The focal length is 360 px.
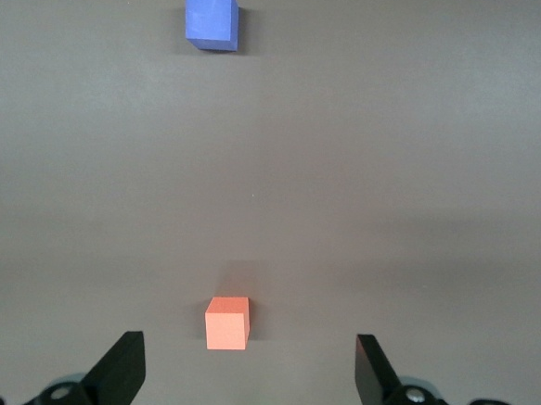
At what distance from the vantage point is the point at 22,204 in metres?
0.591

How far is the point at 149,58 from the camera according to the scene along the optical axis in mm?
538

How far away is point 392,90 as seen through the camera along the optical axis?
0.529 metres

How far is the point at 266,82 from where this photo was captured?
536 mm

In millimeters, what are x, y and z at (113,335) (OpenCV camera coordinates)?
(-277, 235, 631)

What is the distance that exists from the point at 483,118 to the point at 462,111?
0.112ft

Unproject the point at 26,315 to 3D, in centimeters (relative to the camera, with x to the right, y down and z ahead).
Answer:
(-43.1, 20.0, 63.2)

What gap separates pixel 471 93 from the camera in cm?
52.4

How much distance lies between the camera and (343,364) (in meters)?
0.621

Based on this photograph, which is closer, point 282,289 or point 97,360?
point 282,289

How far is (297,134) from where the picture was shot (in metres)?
0.549

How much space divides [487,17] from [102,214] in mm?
652

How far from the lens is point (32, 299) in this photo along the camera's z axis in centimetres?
62.5

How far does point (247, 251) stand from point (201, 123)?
8.47 inches

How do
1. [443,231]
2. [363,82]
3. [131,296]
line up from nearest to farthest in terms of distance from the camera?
1. [363,82]
2. [443,231]
3. [131,296]

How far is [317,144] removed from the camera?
550 mm

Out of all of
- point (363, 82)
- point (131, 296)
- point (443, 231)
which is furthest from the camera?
point (131, 296)

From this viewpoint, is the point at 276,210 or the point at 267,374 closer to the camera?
the point at 276,210

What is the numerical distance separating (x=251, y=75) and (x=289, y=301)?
1.206 ft

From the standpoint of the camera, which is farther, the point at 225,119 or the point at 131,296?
the point at 131,296

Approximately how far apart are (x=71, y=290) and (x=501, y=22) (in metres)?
0.793

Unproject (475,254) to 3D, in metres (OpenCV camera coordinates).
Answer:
(0.332, 0.084, 0.571)

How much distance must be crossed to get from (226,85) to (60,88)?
0.255m
